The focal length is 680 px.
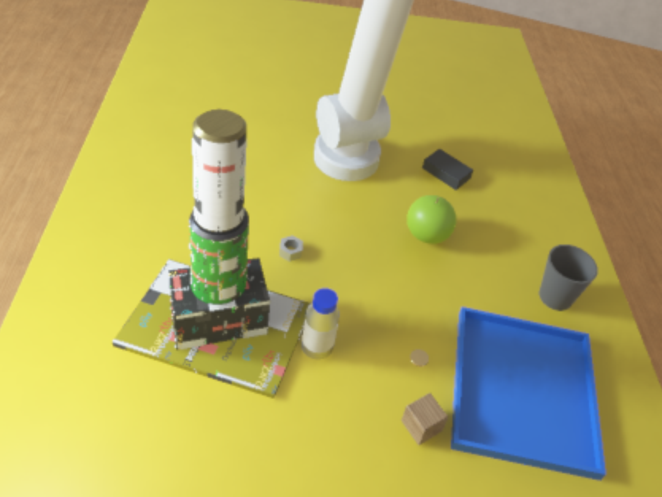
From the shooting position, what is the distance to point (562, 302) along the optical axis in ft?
3.218

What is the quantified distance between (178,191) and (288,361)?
354mm

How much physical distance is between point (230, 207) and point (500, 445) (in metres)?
0.438

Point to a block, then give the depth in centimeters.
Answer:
[424,418], 82.4 centimeters

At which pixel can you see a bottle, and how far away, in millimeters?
(321,324), 853 millimeters

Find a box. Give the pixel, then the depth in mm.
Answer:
[448, 169], 1156 mm

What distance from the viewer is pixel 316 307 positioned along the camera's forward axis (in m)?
0.841

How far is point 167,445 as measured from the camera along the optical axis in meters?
0.814

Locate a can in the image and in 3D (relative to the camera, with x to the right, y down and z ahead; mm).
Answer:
(218, 261), at (-126, 12, 784)

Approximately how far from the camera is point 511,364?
92.7cm

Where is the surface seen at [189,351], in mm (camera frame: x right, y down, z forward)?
(-174, 125, 885)

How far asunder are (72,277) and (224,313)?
24.2 cm

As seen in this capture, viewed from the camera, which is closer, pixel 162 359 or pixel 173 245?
pixel 162 359

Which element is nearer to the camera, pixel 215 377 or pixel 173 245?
pixel 215 377

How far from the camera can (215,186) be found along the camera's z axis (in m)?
0.707

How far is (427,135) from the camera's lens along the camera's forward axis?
125.1cm

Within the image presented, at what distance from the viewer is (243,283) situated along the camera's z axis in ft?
2.776

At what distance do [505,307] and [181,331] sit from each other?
45.7 cm

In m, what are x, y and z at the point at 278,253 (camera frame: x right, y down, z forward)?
(-0.076, 0.005, 1.019)

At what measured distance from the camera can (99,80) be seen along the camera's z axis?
2485mm
